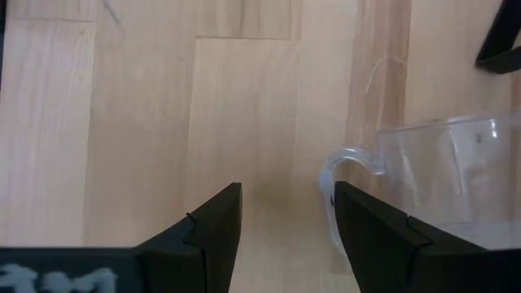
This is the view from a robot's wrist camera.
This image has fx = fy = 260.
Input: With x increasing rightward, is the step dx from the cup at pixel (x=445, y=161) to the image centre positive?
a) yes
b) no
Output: b) no
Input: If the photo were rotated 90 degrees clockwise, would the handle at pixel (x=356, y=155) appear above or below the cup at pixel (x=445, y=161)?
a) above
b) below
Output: a) above
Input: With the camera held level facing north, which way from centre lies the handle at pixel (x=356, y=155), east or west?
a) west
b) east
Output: b) east
